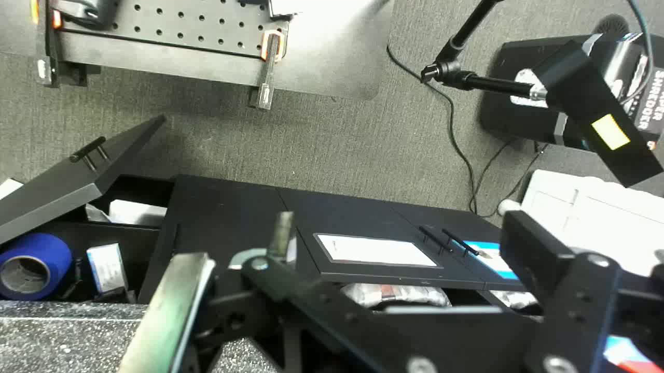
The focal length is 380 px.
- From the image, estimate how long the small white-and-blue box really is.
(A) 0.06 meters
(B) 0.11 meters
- B
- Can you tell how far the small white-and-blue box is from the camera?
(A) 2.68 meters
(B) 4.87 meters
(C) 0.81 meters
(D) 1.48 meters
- C
